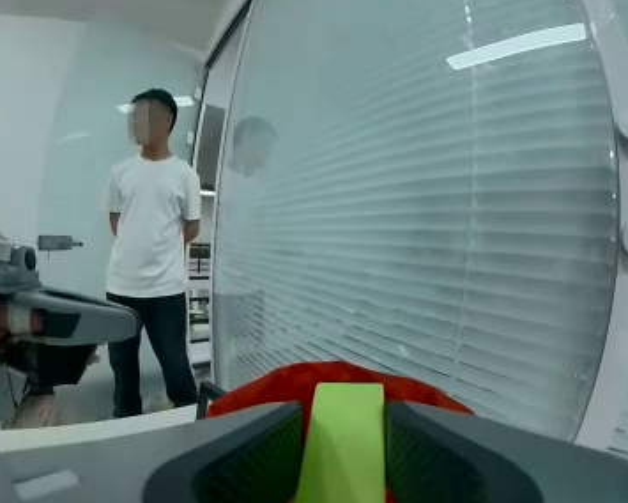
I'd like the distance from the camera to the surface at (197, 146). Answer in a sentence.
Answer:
The surface at (197, 146) lies at roughly 1.752 meters from the camera.
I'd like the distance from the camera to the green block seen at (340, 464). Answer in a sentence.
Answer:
The green block seen at (340, 464) lies at roughly 0.088 meters from the camera.
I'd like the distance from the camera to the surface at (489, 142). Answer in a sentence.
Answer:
The surface at (489, 142) lies at roughly 0.246 meters from the camera.
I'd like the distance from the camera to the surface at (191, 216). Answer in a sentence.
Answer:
The surface at (191, 216) lies at roughly 1.270 meters from the camera.
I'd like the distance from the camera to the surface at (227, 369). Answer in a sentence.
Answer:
The surface at (227, 369) lies at roughly 0.902 meters from the camera.
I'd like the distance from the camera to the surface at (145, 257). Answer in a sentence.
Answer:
The surface at (145, 257) lies at roughly 1.133 meters from the camera.
